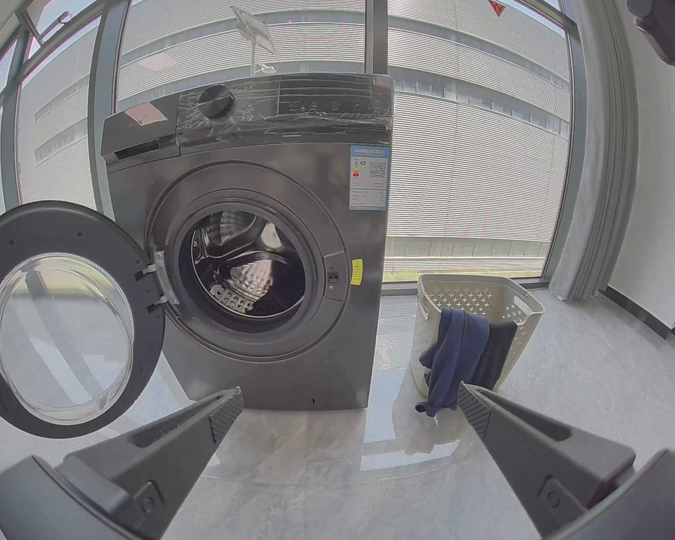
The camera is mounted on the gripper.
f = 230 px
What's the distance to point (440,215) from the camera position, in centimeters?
121.8

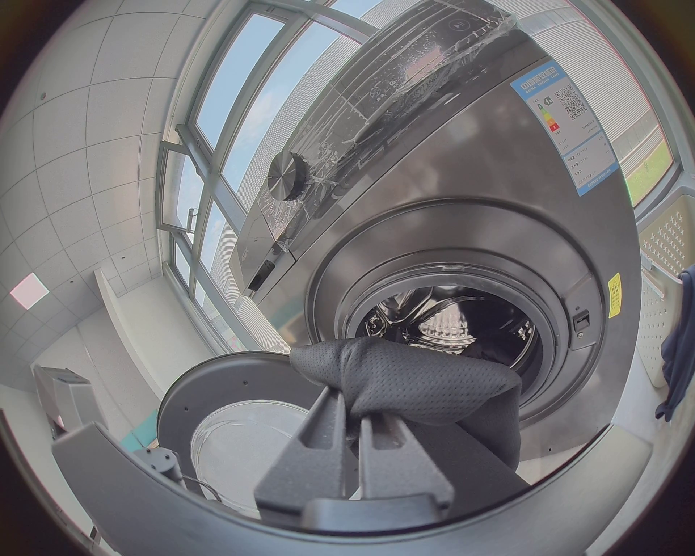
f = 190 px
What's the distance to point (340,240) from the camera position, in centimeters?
21.9

